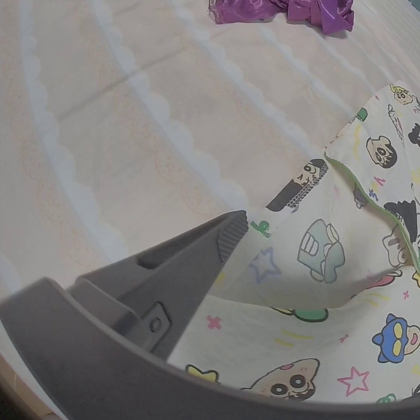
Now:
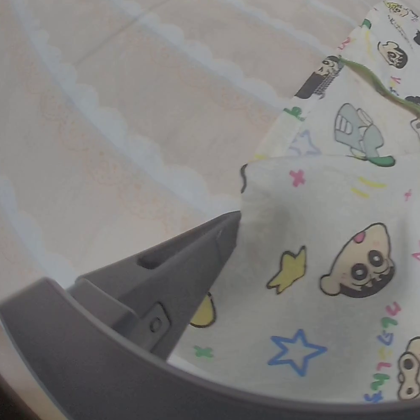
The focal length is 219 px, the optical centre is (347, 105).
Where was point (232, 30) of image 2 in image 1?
[220, 114]
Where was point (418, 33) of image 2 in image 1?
[416, 127]
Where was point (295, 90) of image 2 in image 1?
[268, 201]
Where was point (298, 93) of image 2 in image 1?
[270, 204]
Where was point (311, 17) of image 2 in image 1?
[308, 104]
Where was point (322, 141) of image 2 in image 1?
[283, 260]
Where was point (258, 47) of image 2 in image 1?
[242, 140]
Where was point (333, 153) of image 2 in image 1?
[291, 273]
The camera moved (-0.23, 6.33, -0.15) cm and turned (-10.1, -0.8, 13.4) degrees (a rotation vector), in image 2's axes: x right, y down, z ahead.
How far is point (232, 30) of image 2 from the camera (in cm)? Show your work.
Same point in image 1: (220, 114)
Lens distortion: too large to triangulate
Estimated depth ≈ 16.2 cm
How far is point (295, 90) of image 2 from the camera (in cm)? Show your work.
Same point in image 1: (268, 201)
Lens distortion: too large to triangulate
Estimated depth ≈ 15.6 cm
